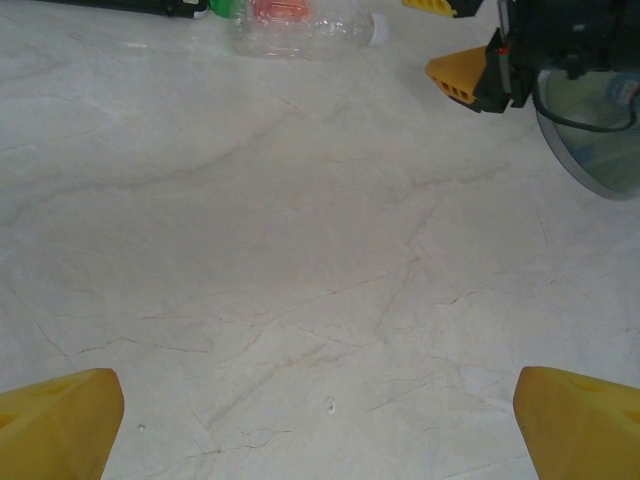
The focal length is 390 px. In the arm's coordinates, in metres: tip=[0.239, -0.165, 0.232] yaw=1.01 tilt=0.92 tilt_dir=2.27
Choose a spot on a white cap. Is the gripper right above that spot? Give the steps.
White cap: at (381, 22)
Where the gripper would land: (204, 401)
Offset right in the image ≈ 0.136 m
Offset up in the image ≈ 0.366 m
Image right, in the arm's axes = (cos(yaw), sin(yaw)) = (cos(1.01), sin(1.01)) = (0.532, 0.847)
Image up, in the arm's axes = (-sin(yaw), cos(yaw)) = (-0.847, 0.532)
Move = offset right × image right + offset up × image up = 0.136 × (0.532, 0.847) + 0.366 × (-0.847, 0.532) = (-0.238, 0.310) m
New position = tip + move = (0.239, -0.165) + (-0.238, 0.310) = (0.001, 0.145) m
Length of the move = √((-0.238)² + 0.310²) = 0.391 m
Lined up (within 0.02 m)? 0.391 ≥ 0.02, so no
